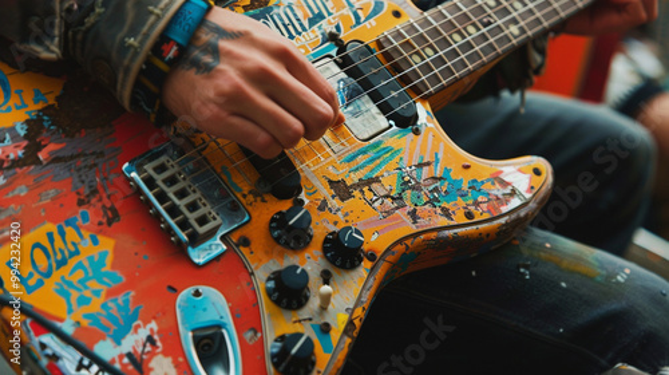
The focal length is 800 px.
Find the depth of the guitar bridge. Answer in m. It's 0.503m away.
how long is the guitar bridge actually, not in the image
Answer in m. Somewhere around 0.078m.
